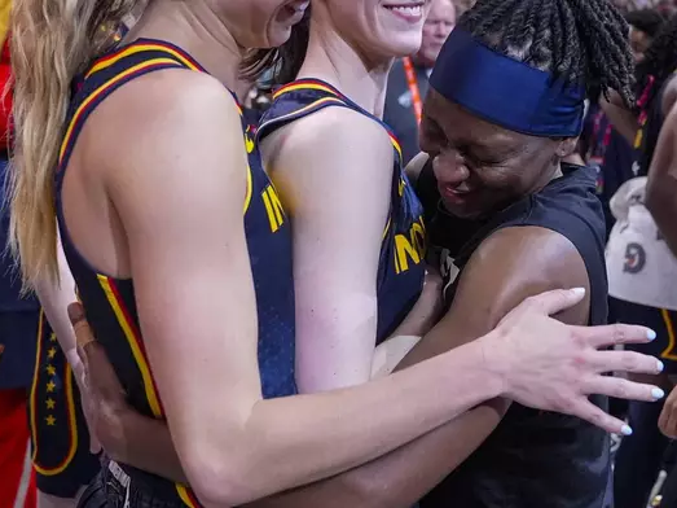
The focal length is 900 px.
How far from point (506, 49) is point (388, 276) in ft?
1.17

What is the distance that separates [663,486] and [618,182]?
1.69 m

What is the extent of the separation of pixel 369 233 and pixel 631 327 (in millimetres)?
340

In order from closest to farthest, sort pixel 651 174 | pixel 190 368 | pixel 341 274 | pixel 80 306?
pixel 190 368
pixel 341 274
pixel 80 306
pixel 651 174

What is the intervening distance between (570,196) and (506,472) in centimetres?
41

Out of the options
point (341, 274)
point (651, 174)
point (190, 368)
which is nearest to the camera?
point (190, 368)

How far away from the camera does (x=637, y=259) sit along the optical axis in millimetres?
2918

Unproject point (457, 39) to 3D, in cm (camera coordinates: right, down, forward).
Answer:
(17, -31, 132)

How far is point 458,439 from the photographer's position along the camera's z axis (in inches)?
43.7

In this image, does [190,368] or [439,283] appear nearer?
[190,368]

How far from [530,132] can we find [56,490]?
4.69 feet

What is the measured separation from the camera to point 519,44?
1256mm

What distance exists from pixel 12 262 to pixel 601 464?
1.51 metres

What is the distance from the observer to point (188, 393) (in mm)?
938

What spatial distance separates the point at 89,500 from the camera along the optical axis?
1337 millimetres

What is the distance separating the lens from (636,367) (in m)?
1.09

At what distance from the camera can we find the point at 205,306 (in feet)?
3.03

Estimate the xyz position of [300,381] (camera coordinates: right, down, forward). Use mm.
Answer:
(-47, 160, 1133)

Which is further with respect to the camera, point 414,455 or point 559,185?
point 559,185

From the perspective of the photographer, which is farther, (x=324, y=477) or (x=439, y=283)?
(x=439, y=283)

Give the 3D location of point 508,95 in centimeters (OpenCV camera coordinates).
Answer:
(23, -22, 123)

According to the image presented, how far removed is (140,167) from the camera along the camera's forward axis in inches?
36.0

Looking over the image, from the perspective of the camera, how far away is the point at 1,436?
2.37 metres
